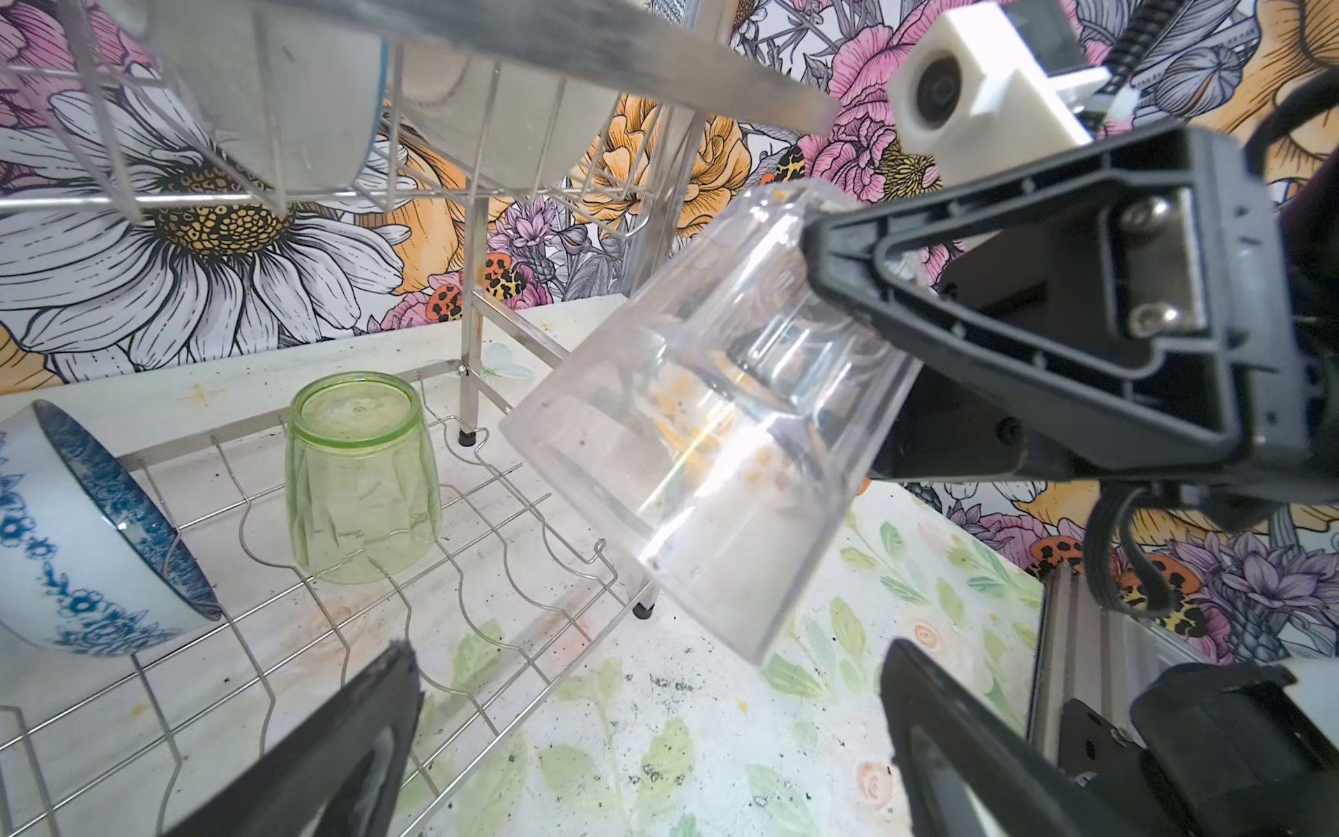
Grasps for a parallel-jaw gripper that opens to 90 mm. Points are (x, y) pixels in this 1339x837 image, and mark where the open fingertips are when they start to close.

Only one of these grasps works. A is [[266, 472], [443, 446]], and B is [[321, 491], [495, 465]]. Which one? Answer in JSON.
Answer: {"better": "A", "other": "finger_hits_object"}

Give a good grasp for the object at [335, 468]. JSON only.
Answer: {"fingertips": [[260, 469], [447, 444]]}

